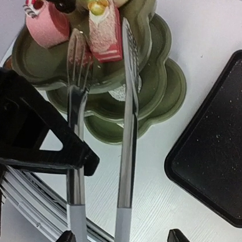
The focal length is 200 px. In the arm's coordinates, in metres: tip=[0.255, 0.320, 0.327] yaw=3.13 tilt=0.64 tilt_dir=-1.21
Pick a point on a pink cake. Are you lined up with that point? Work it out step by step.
Pink cake: at (47, 24)
Where the gripper would land if lowered straight down: (163, 183)
Offset right in the image ~ -0.093 m
Offset up in the image ~ 0.189 m
Image right, in the arm's axes = (cos(yaw), sin(yaw)) = (cos(3.13), sin(3.13)) = (-1.000, 0.012)
Image up, in the arm's axes = (-sin(yaw), cos(yaw)) = (-0.012, -1.000)
Move = offset right * image right + offset up * image up = -0.093 * (-1.000, 0.012) + 0.189 * (-0.012, -1.000) = (0.091, -0.190) m
New position = tip + move = (0.255, 0.320) + (0.091, -0.190) = (0.346, 0.130) m
Length of the move = sqrt(0.091**2 + (-0.190)**2) = 0.211 m
Lined up (within 0.02 m)? 0.211 >= 0.02, so no
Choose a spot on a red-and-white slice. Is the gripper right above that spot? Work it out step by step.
Red-and-white slice: at (105, 35)
Where the gripper would land if lowered straight down: (163, 183)
Offset right in the image ~ -0.030 m
Offset up in the image ~ 0.164 m
Image right, in the arm's axes = (cos(yaw), sin(yaw)) = (cos(3.13), sin(3.13)) = (-1.000, 0.012)
Image up, in the arm's axes = (-sin(yaw), cos(yaw)) = (-0.012, -1.000)
Move = offset right * image right + offset up * image up = -0.030 * (-1.000, 0.012) + 0.164 * (-0.012, -1.000) = (0.028, -0.164) m
New position = tip + move = (0.255, 0.320) + (0.028, -0.164) = (0.283, 0.156) m
Length of the move = sqrt(0.028**2 + (-0.164)**2) = 0.166 m
Lined up (within 0.02 m)? 0.166 >= 0.02, so no
